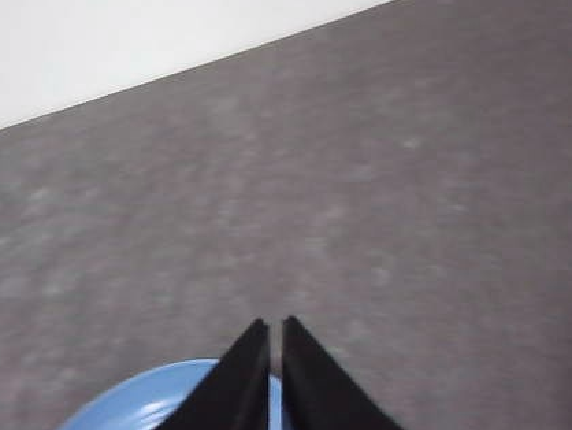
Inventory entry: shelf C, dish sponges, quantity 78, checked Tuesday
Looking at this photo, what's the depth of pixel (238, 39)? about 0.746 meters
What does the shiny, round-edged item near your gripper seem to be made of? It looks like plastic or glazed ceramic.
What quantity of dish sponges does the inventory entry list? The entry lists 78 dish sponges.
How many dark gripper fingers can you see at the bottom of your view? Two.
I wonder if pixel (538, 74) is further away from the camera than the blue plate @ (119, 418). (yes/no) yes
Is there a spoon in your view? No, there isn't.
